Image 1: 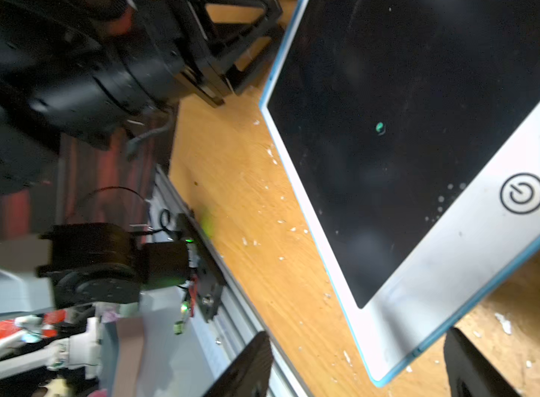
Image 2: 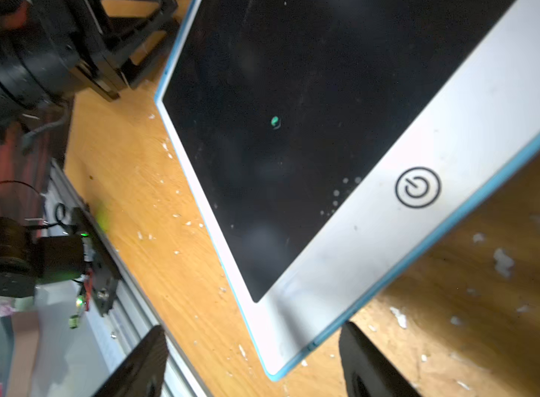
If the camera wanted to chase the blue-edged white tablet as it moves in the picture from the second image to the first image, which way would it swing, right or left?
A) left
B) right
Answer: B
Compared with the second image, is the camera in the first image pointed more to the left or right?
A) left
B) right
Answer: A
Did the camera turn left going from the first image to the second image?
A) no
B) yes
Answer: A
